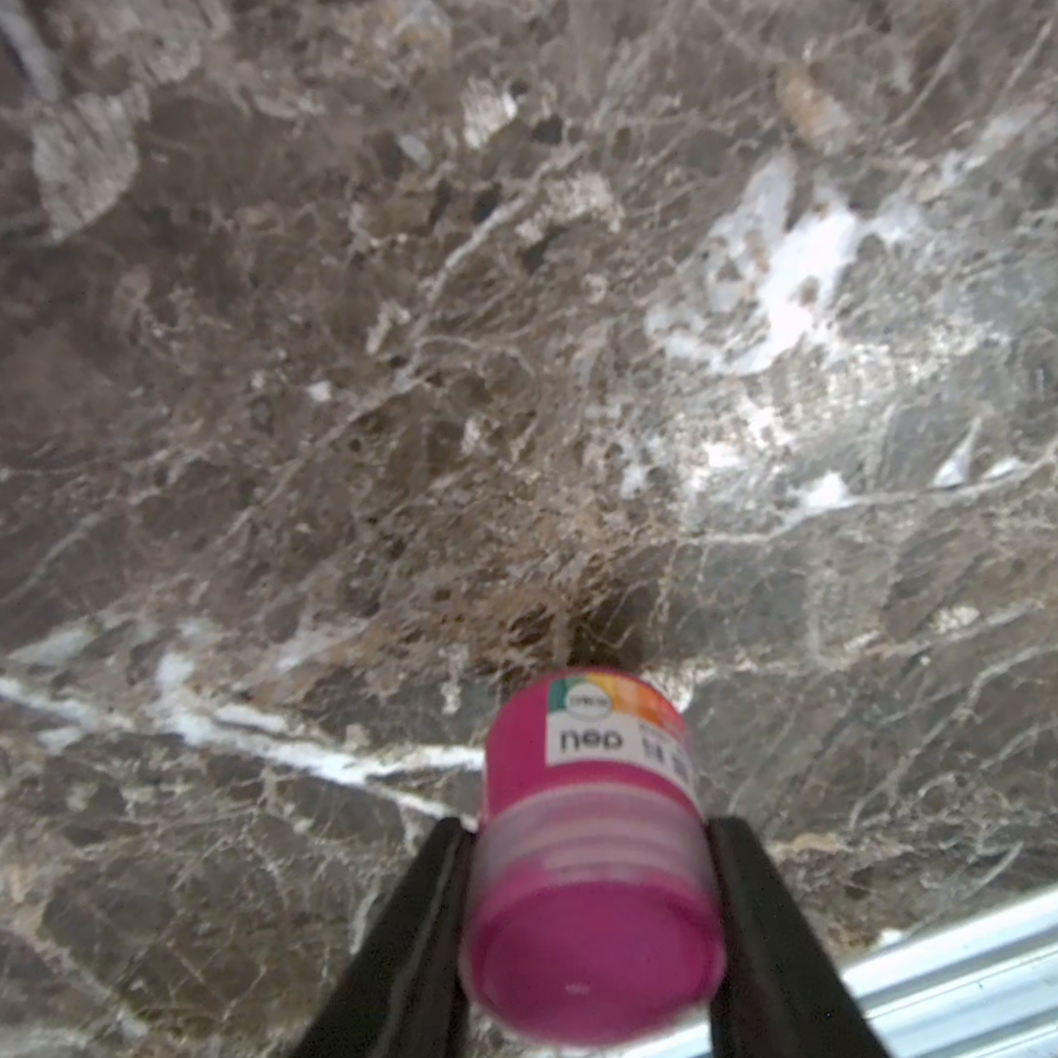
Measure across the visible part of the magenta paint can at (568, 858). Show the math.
Actual span ≈ 2.8 cm
Edge pixels: (474, 858), (710, 858)
Span in pixels = 710 - 474 = 236 px
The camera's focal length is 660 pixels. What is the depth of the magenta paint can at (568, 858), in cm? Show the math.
Distance = focal length × actual span / span in pixels = 660 × 2.8 / 236 = 7.8 cm
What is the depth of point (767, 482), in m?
0.109
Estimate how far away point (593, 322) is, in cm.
9.8
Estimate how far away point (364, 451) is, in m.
0.102
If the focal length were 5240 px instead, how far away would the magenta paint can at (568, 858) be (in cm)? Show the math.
Distance = focal length × actual span / span in pixels = 5240 × 2.8 / 236 = 62.2 cm
